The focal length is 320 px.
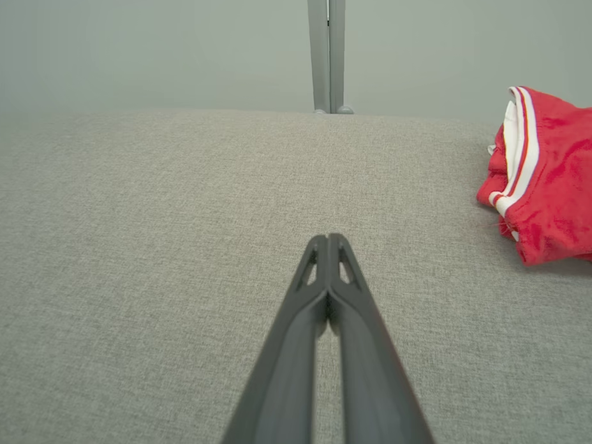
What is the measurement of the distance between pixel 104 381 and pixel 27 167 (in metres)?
0.295

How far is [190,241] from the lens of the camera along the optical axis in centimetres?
23.6

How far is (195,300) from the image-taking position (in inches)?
7.90

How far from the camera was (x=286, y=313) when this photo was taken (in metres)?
0.074

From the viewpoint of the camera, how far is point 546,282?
0.185 meters

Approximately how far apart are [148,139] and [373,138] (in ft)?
0.836

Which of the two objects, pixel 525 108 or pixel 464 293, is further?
pixel 525 108

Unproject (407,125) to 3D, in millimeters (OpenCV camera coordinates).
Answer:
(130, -112, 357)

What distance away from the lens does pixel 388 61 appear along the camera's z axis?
623 mm

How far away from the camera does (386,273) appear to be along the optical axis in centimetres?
20.1

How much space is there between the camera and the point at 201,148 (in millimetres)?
340

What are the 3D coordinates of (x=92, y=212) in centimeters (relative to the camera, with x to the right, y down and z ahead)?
(-17.0, -0.8, 27.4)

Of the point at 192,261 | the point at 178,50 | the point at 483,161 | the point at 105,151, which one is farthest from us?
the point at 178,50

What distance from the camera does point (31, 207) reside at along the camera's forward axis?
0.291m

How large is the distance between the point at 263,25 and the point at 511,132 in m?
0.551

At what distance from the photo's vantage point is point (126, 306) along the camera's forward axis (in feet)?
0.666

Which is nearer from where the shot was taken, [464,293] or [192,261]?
[464,293]

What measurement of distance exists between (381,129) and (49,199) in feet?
1.112

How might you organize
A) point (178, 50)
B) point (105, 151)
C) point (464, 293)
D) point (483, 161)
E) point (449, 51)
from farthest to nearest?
point (178, 50)
point (449, 51)
point (105, 151)
point (483, 161)
point (464, 293)

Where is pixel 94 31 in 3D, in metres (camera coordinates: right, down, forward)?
(-0.445, -0.422, 0.704)

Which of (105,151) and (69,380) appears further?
(105,151)

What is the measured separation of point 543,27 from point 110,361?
77.5cm

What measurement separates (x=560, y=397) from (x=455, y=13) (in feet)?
2.081
